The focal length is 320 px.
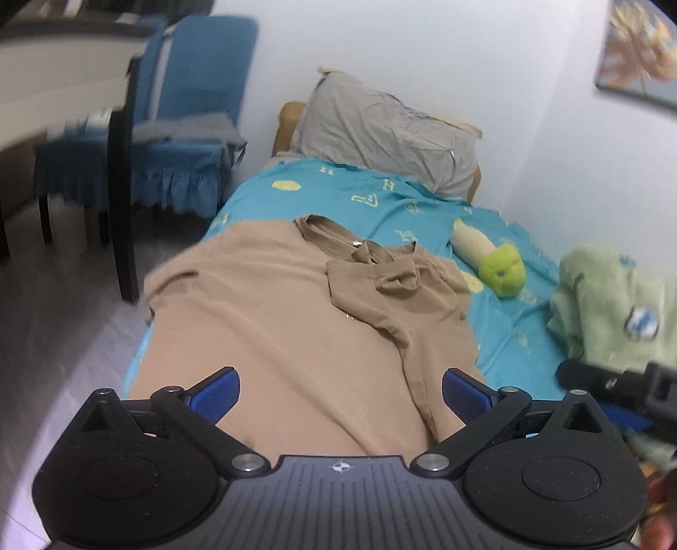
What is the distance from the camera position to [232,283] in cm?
36.7

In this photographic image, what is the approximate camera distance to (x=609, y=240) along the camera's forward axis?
2.451 feet

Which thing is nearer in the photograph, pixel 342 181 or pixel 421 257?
pixel 421 257

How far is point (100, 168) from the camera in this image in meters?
0.739

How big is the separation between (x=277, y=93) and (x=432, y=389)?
1.214 m

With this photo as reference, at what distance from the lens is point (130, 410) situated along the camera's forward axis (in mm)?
79

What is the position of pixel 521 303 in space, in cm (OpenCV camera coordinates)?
(38.4, 1.7, 59.3)

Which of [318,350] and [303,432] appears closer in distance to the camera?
[303,432]

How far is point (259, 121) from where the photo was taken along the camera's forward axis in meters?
1.115

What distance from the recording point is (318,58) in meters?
0.971

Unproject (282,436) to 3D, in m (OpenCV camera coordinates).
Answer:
(-0.047, 0.115, 0.237)

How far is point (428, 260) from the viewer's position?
0.462 metres

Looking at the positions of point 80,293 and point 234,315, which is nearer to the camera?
point 234,315

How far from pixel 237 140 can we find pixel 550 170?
1.242 m

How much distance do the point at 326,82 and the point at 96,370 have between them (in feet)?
3.701

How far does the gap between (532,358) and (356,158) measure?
0.816 metres

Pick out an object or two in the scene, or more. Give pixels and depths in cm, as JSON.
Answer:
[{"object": "grey pillow", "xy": [381, 131], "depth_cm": 96.0}, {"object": "teal patterned sheet", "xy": [499, 334], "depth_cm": 45.1}, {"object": "tan shirt", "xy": [275, 321], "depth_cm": 33.9}]

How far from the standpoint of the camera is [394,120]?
0.976 m
